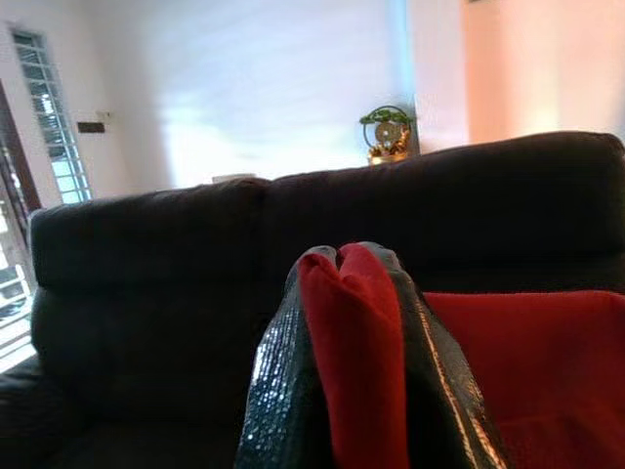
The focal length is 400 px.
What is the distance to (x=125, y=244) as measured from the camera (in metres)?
0.902

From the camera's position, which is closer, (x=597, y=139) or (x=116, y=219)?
(x=597, y=139)

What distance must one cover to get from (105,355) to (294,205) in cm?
56.1

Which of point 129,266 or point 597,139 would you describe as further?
point 129,266

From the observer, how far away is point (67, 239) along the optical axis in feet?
3.134

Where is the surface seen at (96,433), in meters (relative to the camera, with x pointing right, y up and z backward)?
(-0.487, -0.446, -0.861)

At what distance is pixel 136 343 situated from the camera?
88.5cm

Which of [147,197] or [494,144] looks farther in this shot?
[147,197]

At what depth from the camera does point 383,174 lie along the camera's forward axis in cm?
77.9

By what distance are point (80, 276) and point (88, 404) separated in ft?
0.975

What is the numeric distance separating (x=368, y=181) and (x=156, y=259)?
19.62 inches

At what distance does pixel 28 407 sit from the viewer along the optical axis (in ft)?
2.768

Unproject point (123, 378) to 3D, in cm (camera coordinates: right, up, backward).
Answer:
(-43.8, -33.4, -88.6)

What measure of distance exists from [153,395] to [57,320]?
32.0 cm

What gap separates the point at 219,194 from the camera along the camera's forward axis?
2.884 feet

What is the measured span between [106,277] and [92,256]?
62 millimetres

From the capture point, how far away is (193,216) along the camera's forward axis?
86.7 centimetres

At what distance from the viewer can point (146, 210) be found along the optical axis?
0.906m

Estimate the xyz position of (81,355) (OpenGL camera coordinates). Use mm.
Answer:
(-552, -291, -916)

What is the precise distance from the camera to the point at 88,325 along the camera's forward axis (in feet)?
3.026

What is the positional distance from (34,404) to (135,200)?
0.493 meters
